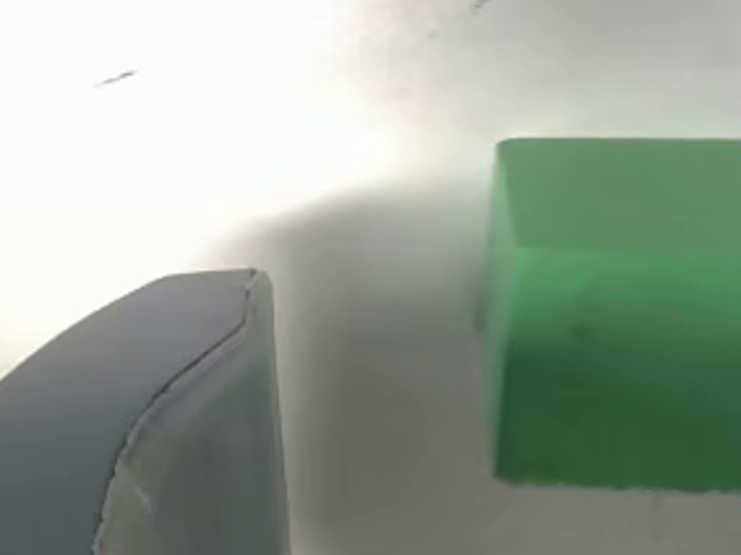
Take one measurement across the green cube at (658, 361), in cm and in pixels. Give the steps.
True size ≈ 5.4 cm
Opposite edges: (658, 139), (658, 491)
Size in pixels = 491 − 139 = 352 px
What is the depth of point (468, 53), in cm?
15.7
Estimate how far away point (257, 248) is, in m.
0.18
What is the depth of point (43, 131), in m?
0.17
